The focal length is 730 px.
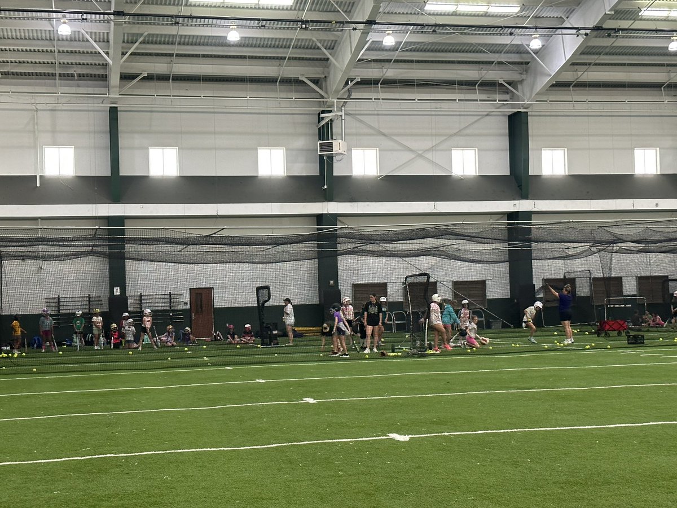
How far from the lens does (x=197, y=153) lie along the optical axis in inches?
1190

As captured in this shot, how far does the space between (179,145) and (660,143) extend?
22.1 metres

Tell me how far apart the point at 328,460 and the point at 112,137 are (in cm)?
2444

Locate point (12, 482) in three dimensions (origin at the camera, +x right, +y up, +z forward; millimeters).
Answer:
(-2809, -1969, 6254)

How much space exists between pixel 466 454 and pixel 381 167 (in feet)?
83.5

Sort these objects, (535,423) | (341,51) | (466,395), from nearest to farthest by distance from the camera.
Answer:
(535,423) < (466,395) < (341,51)

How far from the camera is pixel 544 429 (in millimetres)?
7996

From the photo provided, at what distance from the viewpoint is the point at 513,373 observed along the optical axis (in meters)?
13.4

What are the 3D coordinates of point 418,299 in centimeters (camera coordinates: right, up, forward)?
(235, -134, 2139)

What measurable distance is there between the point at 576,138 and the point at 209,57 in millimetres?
16823

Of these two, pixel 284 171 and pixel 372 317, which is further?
pixel 284 171

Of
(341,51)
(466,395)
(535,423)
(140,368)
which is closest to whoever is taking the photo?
(535,423)

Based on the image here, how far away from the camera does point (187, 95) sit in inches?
1176

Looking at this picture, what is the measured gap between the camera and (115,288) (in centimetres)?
2820

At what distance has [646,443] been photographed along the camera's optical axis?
7195 mm

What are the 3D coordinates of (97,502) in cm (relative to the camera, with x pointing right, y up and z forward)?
(-185, -192, 560)

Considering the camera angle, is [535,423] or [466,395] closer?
[535,423]

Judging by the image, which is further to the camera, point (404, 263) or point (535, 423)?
point (404, 263)

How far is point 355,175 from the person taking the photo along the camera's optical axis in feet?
103

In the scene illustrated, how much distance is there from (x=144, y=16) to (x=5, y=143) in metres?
11.0

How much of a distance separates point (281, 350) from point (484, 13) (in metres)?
14.4

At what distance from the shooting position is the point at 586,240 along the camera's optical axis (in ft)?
76.1

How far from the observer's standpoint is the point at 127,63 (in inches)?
1109
